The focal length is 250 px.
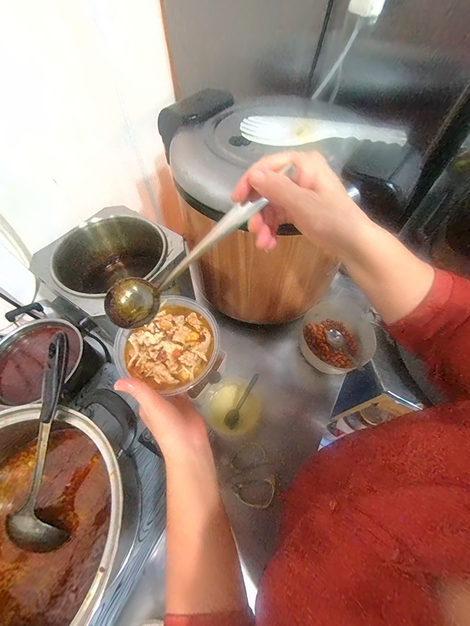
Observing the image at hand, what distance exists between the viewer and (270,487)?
0.468m

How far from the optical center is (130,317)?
336 millimetres

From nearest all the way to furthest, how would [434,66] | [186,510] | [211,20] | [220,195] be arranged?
[186,510], [220,195], [434,66], [211,20]

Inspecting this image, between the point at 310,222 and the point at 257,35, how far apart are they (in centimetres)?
70.8

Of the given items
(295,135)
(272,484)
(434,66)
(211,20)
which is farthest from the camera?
(211,20)

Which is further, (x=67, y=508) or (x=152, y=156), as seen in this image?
(x=152, y=156)

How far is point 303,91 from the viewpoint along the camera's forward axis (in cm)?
55.4

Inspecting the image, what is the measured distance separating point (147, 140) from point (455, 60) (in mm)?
699

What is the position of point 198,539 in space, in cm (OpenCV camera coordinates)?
(-3.7, 23.0, 25.5)

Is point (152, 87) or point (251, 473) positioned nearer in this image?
point (251, 473)

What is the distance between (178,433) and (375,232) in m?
0.307

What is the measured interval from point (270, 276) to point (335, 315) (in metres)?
0.249

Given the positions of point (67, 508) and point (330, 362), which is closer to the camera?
point (67, 508)

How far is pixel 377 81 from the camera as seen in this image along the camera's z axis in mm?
621

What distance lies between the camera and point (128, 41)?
1.802ft

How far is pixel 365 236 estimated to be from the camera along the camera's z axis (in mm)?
249

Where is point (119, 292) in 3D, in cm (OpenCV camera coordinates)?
(-15.5, -2.8, 33.8)

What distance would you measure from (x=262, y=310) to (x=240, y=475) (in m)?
0.327

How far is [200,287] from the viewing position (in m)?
0.547

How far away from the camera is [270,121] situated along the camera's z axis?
1.385ft

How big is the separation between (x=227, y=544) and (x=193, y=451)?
0.101 meters

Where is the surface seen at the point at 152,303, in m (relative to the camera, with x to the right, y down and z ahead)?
(-0.114, -0.013, 0.347)

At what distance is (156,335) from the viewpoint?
14.37 inches
